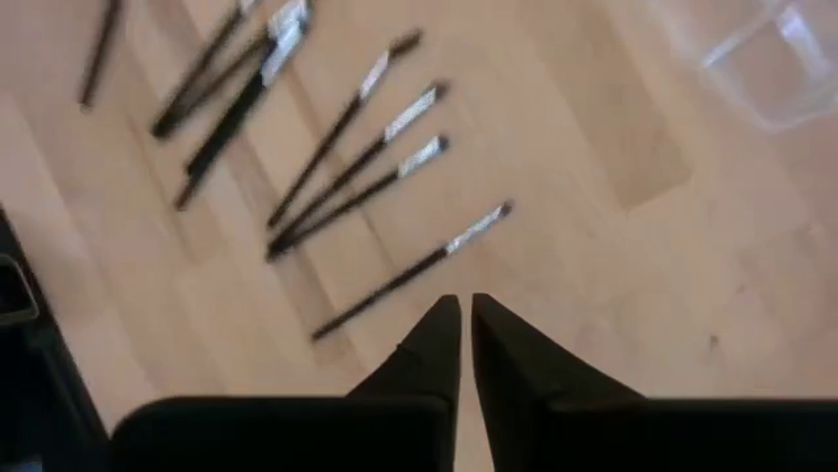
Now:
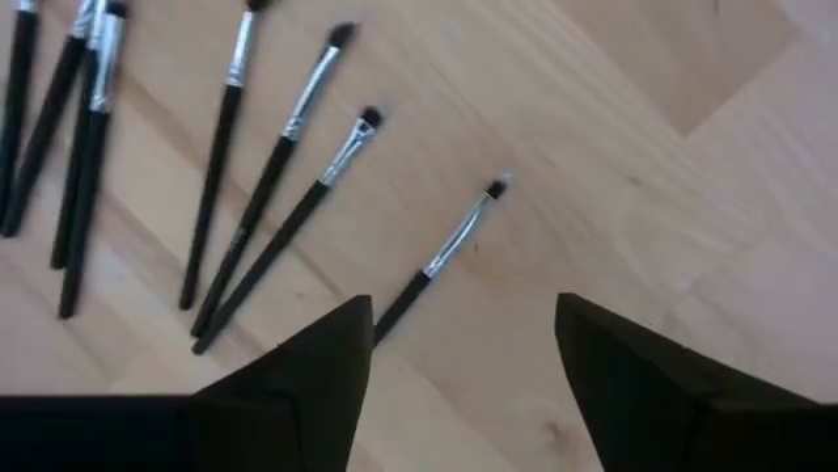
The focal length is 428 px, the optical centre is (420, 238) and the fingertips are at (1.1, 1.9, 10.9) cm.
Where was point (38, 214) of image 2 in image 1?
[186, 134]
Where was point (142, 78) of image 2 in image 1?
[300, 72]
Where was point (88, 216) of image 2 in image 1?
[221, 145]
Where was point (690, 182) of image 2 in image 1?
[621, 241]
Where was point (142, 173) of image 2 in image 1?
[275, 133]
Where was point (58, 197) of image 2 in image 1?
[206, 127]
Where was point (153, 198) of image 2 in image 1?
[276, 149]
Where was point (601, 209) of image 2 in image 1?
[565, 240]
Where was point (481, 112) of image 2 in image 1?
[510, 159]
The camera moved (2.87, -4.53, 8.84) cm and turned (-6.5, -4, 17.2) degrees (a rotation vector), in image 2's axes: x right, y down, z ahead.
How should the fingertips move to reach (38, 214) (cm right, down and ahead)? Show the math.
In image 1: (186, 134)
Lens distortion: small
With the camera's turn undone = (186, 134) rotated by (6.5, 4, -17.2) degrees = (191, 156)
Parallax in x = 191 - 38 = 153 px
Pixels from centre = 191 - 420 = -229 px
Depth = (focal length * move right - pixels from centre * move ahead) / parallax = (428 * 2.87 - (-229) * 8.84) / 153 = (1228.36 - (-2024.36)) / 153 = 3252.72 / 153 = 21.3 cm
Right of the camera ≈ -19.3 cm
Down from the camera ≈ -1.2 cm
From the fingertips = (right, down, depth) - fingertips = (-19.3, -1.2, 21.3) - (1.1, 1.9, 10.9) = (-20.4, -3.1, 10.4) cm
Between the fingers? no
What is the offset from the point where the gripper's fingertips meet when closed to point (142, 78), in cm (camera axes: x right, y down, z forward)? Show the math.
In image 1: (300, 72)
Lens distortion: small
With the camera's turn undone = (300, 72) rotated by (6.5, 4, -17.2) degrees = (275, 59)
Parallax in x = 275 - 142 = 133 px
Pixels from centre = 275 - 420 = -145 px
Depth = (focal length * move right - pixels from centre * move ahead) / parallax = (428 * 2.87 - (-145) * 8.84) / 133 = (1228.36 - (-1281.8)) / 133 = 2510.16 / 133 = 18.9 cm
Right of the camera ≈ -12.5 cm
Down from the camera ≈ -7.2 cm
From the fingertips = (right, down, depth) - fingertips = (-12.5, -7.2, 18.9) - (1.1, 1.9, 10.9) = (-13.6, -9.1, 8.0) cm
Between the fingers? no
